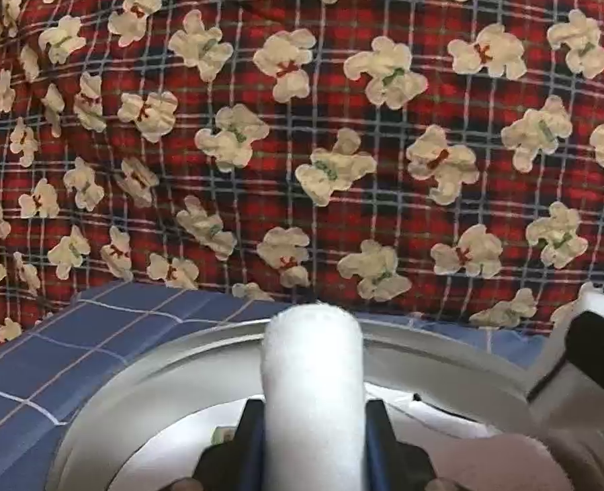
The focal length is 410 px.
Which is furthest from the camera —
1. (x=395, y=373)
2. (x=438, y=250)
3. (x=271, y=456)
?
(x=438, y=250)

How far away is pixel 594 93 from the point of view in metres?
0.318

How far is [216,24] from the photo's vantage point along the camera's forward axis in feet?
1.249

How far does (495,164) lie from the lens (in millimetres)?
364

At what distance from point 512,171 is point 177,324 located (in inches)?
14.41

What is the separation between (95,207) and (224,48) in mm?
273

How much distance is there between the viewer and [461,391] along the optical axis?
25.7cm

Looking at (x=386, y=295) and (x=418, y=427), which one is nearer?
(x=418, y=427)

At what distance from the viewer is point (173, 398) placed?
240 millimetres

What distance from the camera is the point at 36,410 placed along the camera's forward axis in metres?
0.236

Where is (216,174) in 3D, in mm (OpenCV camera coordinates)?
(-89, -76, 424)

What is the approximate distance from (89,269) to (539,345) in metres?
0.593

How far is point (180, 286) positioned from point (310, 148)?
247 mm

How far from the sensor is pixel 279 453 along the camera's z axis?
9.0cm

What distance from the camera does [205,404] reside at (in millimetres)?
260

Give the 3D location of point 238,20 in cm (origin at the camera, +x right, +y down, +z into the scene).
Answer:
(-6.6, -23.5, 37.7)

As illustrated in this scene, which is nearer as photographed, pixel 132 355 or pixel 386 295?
pixel 132 355

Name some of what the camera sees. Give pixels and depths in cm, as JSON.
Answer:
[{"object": "white rolled cloth", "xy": [314, 434], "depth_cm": 9.1}, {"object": "round silver metal tray", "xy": [138, 394], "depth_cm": 21.3}]
